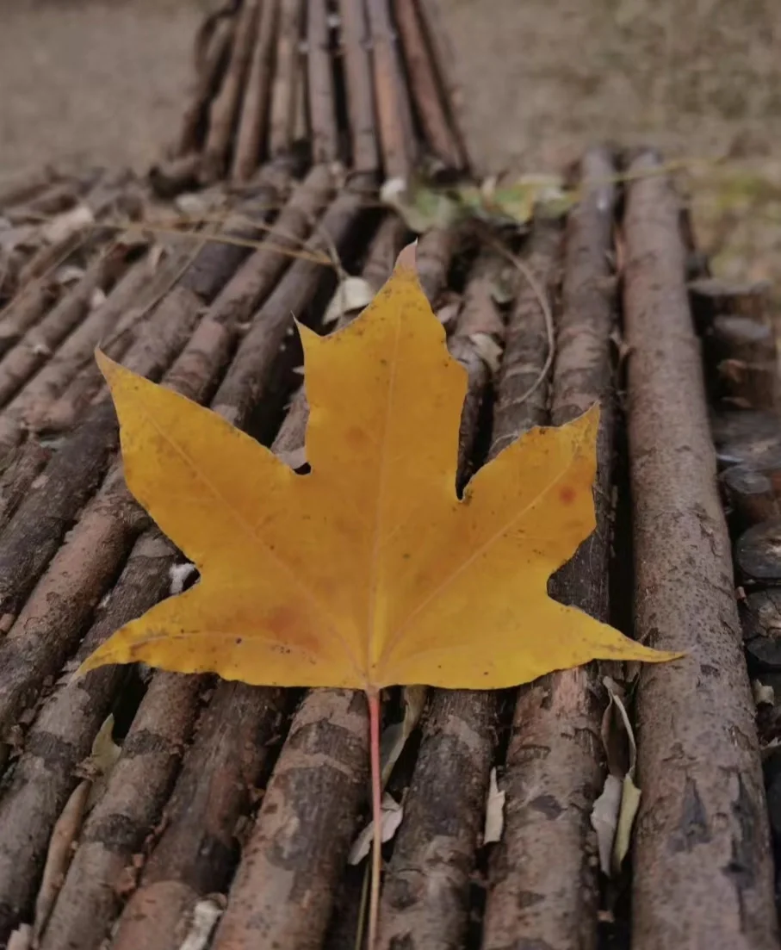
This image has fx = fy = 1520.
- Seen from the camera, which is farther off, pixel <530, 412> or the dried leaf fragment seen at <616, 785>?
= pixel <530, 412>
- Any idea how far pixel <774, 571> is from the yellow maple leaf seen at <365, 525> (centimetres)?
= 9.8
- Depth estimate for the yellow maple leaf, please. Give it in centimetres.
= 30.6
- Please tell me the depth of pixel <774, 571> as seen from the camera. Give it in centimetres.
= 34.0
